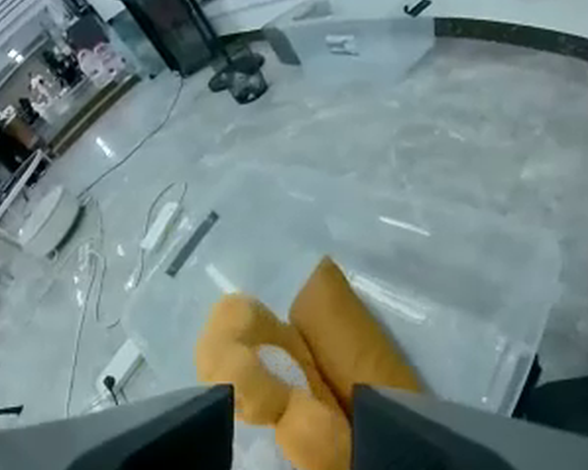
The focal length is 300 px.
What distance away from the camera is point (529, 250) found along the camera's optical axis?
1.097ft

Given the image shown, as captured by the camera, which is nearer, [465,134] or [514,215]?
[514,215]

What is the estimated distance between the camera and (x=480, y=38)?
1.059 metres

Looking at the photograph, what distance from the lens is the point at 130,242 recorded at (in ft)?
4.018

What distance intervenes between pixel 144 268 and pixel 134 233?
0.269 m

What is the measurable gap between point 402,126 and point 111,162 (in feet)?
6.528

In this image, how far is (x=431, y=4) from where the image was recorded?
1.075 meters

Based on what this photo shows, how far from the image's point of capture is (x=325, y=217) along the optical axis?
0.623 m

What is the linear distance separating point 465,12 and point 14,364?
2.704 m

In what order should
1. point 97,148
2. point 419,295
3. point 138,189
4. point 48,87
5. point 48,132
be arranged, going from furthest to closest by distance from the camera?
point 48,87, point 48,132, point 97,148, point 138,189, point 419,295

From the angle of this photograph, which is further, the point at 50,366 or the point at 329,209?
the point at 50,366

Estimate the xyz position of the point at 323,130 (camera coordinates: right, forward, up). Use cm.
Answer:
(11.4, 110.8, 39.9)

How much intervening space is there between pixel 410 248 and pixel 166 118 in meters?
2.001

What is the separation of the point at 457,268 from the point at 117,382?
969mm

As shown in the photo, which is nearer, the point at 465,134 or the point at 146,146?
the point at 465,134

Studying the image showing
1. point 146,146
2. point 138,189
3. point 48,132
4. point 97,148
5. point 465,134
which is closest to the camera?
point 465,134

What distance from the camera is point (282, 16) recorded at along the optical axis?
4.834 feet

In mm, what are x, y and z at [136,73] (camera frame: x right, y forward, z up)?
(-2034, 3352, 2120)

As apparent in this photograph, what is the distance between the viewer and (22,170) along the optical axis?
1.377 metres

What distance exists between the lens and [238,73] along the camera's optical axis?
1.486 m

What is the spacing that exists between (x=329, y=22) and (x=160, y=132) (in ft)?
4.277

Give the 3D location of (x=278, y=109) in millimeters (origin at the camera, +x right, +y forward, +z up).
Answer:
(-72, 1349, 595)

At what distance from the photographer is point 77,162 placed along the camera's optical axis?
8.029 ft
